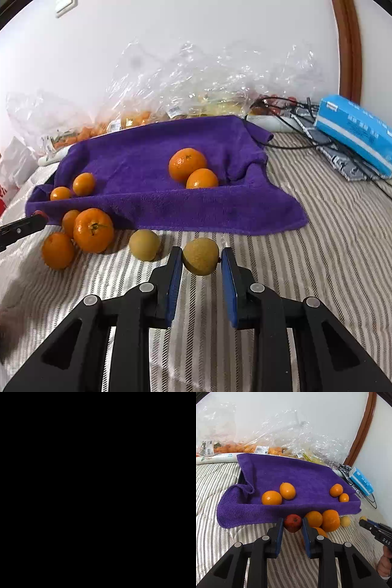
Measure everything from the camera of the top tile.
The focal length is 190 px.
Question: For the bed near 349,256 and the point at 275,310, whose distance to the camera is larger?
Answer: bed near 349,256

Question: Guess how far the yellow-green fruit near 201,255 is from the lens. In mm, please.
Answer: 108

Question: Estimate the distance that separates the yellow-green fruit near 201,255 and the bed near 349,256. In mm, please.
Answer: 136

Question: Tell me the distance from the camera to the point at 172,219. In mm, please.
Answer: 170

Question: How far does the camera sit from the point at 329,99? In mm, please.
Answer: 205

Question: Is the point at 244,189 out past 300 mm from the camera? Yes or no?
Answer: no

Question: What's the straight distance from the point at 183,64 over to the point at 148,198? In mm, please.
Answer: 366

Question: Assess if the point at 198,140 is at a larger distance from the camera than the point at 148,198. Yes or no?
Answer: yes

